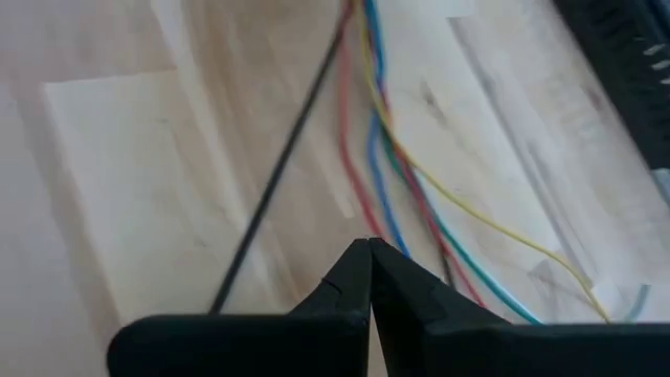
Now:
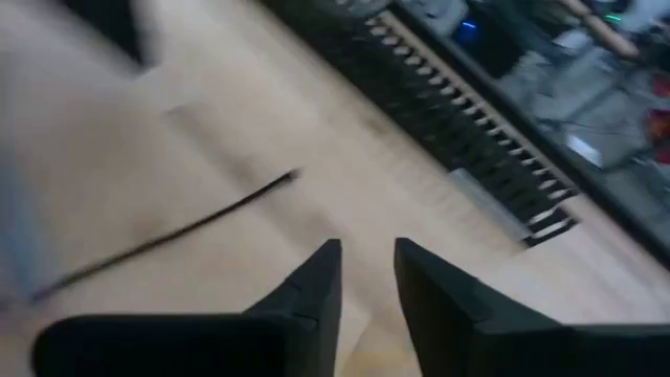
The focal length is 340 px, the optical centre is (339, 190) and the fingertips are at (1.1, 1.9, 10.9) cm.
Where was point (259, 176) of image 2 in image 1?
[500, 99]
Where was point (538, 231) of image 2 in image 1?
out of view
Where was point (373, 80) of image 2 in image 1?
[612, 52]
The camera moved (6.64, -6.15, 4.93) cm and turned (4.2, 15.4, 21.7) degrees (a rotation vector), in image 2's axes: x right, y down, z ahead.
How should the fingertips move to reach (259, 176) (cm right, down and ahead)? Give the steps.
Match in image 1: (500, 99)
Lens distortion: small
Without the rotation = (500, 99) rotated by (-4.2, -15.4, -21.7) degrees = (363, 98)
Disparity in x = 363 - 259 = 104 px
Pixels from centre = 363 - 339 = 24 px
Depth = (focal length × move right - pixels from centre × move ahead) / disparity = (340 × 6.64 - 24 × 4.93) / 104 = (2257.6 - 118.32) / 104 = 2139.28 / 104 = 20.6 cm
Right of the camera = (x - centre x) × depth / focal length = (259 - 339) × 20.6 / 340 = -4.8 cm
Down from the camera = (y - centre y) × depth / focal length = (176 - 190) × 20.6 / 340 = -0.8 cm
Offset = (right, down, depth) - fingertips = (-4.8, -0.8, 20.6) - (1.1, 1.9, 10.9) = (-5.9, -2.7, 9.7) cm
Between the fingers? no
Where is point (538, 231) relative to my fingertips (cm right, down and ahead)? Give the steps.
Match in image 1: out of view, so can't triangulate
Depth by eye ≈ 29.8 cm
Right of the camera ≈ 17.6 cm
Down from the camera ≈ 3.7 cm
Offset = (right, down, depth) - fingertips = (17.6, 3.7, 29.8) - (1.1, 1.9, 10.9) = (16.5, 1.8, 18.9) cm
Between the fingers? no
